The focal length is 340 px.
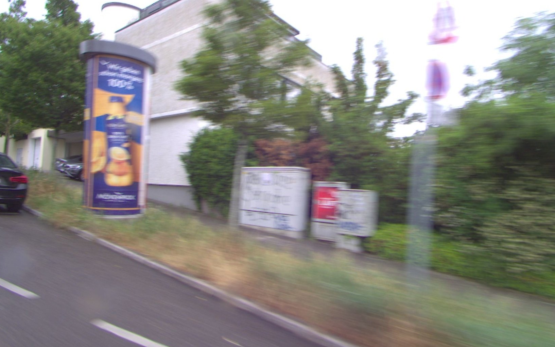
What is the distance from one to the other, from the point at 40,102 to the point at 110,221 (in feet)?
19.3

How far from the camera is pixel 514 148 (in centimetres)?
610

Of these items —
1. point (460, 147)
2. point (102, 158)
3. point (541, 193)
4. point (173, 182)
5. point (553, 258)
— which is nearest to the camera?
point (553, 258)

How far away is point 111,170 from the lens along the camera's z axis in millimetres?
7860

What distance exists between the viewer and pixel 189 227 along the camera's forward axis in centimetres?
701

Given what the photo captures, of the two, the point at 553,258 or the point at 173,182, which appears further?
the point at 173,182

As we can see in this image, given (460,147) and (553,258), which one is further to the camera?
(460,147)

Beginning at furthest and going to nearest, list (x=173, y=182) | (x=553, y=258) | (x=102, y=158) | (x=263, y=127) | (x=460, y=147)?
(x=173, y=182), (x=102, y=158), (x=460, y=147), (x=553, y=258), (x=263, y=127)

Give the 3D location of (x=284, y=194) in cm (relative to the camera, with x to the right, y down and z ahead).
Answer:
(20, 54, 883)

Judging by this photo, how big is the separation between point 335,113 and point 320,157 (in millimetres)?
1916

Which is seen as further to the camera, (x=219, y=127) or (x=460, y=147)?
(x=460, y=147)

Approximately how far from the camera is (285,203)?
345 inches

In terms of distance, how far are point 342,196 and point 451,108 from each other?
455 cm

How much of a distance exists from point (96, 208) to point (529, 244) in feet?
29.2

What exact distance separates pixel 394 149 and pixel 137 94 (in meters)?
6.74

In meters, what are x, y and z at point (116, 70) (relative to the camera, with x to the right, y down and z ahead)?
(-3.64, -2.24, 7.93)

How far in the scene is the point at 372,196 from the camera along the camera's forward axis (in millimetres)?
7658

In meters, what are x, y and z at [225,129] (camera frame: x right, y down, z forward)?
(-0.93, -0.75, 6.12)

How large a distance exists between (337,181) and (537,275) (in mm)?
4403

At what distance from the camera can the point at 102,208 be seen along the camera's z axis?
25.5 ft

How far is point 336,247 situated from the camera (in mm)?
7891

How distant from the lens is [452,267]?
20.9 feet

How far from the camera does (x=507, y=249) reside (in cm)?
585
